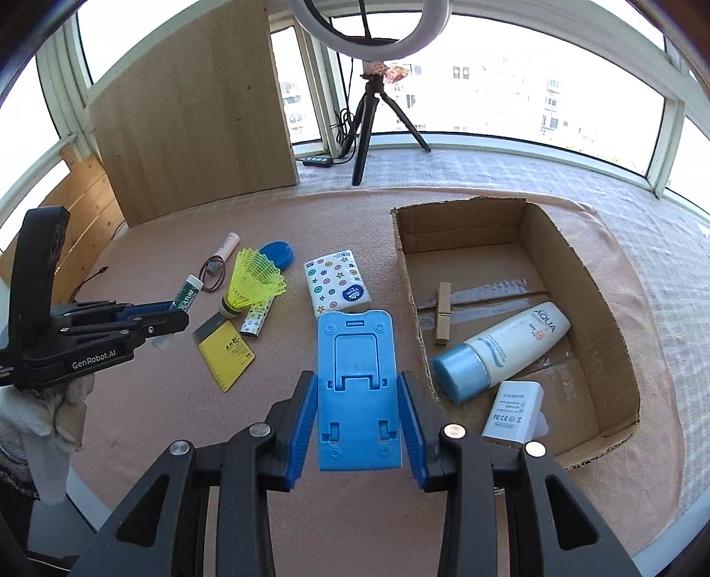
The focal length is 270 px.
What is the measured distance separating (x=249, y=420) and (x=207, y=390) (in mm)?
63

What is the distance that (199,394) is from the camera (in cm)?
24.6

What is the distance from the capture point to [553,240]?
22.5 cm

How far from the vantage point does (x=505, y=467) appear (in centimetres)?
6.2

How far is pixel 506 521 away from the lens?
140 mm

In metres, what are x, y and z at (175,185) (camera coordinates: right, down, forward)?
(-0.406, -0.275, 0.470)

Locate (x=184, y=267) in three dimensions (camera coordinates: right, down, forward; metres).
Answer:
(-0.279, -0.067, 0.378)

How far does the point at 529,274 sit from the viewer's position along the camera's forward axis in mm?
261

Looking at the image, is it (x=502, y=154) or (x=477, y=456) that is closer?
(x=477, y=456)

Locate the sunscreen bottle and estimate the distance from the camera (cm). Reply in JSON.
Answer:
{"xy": [501, 350], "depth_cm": 19.2}

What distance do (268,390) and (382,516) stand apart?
5.99 inches

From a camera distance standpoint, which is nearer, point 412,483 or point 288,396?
point 412,483

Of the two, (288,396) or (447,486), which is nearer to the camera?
(447,486)

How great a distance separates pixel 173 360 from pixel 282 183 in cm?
36.0

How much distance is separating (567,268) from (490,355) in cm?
13.2

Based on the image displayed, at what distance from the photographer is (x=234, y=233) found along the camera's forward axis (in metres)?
0.369

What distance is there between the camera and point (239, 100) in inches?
13.55

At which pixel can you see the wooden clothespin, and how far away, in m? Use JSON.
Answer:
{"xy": [442, 320], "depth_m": 0.236}

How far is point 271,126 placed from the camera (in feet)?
1.247
